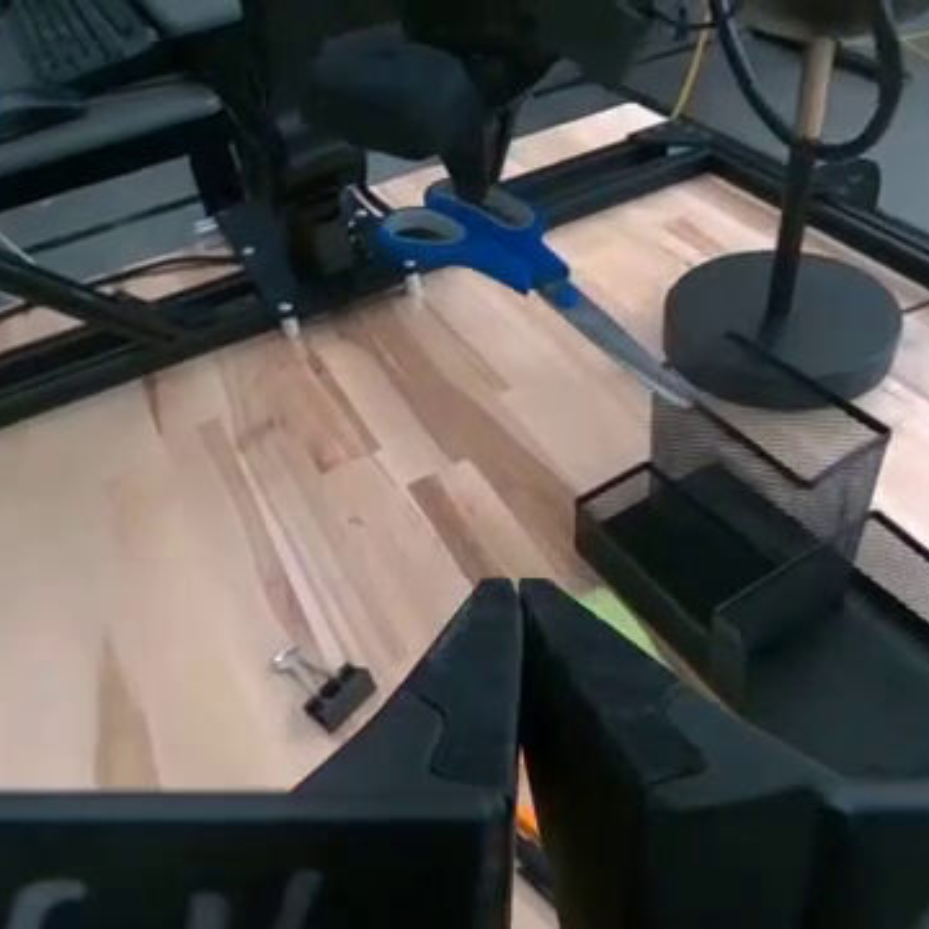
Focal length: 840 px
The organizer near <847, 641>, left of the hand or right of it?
right

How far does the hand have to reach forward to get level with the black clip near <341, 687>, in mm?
252 mm

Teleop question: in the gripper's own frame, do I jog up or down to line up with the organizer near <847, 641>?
down

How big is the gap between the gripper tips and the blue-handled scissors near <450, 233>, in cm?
30.5 cm

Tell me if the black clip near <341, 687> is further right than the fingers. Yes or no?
no

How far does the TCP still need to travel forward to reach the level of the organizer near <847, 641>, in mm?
254 mm

